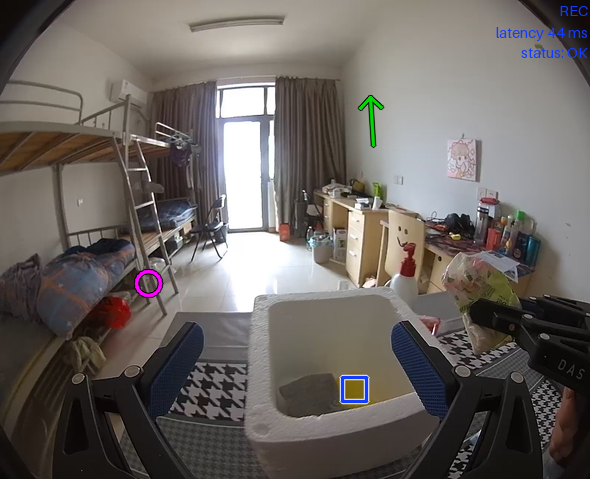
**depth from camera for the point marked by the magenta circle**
1.90 m.

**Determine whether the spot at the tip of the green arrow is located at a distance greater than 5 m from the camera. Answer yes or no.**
No.

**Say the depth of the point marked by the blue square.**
0.25 m.

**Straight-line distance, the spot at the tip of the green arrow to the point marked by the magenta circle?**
3.40 m.

